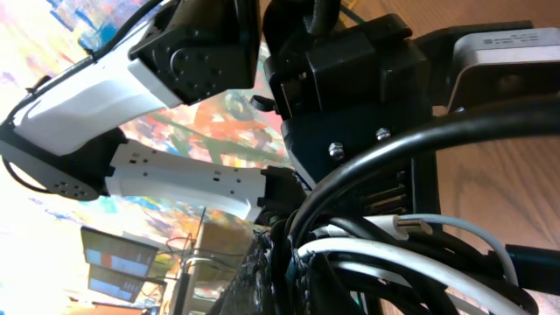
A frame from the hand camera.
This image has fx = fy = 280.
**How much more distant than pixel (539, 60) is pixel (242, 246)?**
By about 152.5 cm.

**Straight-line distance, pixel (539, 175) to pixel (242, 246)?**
The distance is about 155.0 cm.

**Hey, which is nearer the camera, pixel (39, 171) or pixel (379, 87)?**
Pixel (379, 87) is in front.

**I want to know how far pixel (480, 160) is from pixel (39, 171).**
My estimate is 46.5 cm.

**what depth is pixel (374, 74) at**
About 12.0 cm.

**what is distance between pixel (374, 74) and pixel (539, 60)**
It comes to 7.6 cm.

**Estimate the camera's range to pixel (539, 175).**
It's roughly 25.2 cm from the lens.

